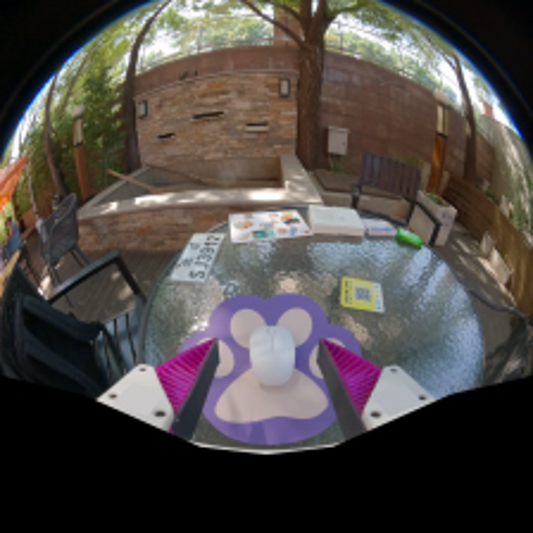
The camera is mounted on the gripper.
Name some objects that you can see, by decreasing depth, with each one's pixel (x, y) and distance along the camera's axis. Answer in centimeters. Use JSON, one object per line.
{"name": "white electrical box", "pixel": [336, 136], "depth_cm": 262.0}
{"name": "brown wooden chair", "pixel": [379, 174], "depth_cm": 123.1}
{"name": "colorful printed booklet", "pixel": [284, 222], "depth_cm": 58.4}
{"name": "green object", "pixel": [403, 236], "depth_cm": 52.7}
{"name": "yellow QR code card", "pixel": [355, 293], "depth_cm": 38.1}
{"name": "white computer mouse", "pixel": [272, 353], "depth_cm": 23.9}
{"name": "purple paw mouse pad", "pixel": [236, 405], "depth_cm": 22.6}

